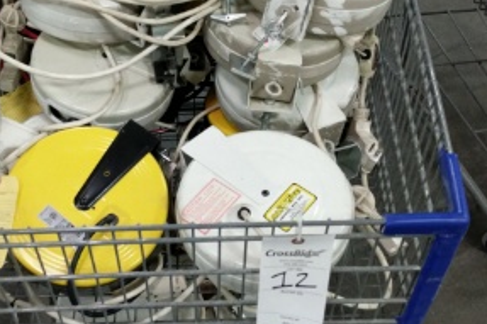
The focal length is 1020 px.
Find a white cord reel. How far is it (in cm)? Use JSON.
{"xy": [255, 199], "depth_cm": 112.0}
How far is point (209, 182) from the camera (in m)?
1.135
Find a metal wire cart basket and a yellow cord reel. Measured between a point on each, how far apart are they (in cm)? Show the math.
Metal wire cart basket: at (167, 265), depth ≈ 124.5 cm
Yellow cord reel: at (89, 201), depth ≈ 115.4 cm
Gap across the image ≈ 11.9 cm
Depth gap = 124.5 − 115.4 = 9.1 cm
Total distance = √(gap across the image² + depth gap²) = √(11.9² + 9.1²) = 15.0 cm
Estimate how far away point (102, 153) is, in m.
1.209
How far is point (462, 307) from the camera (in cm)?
172.5
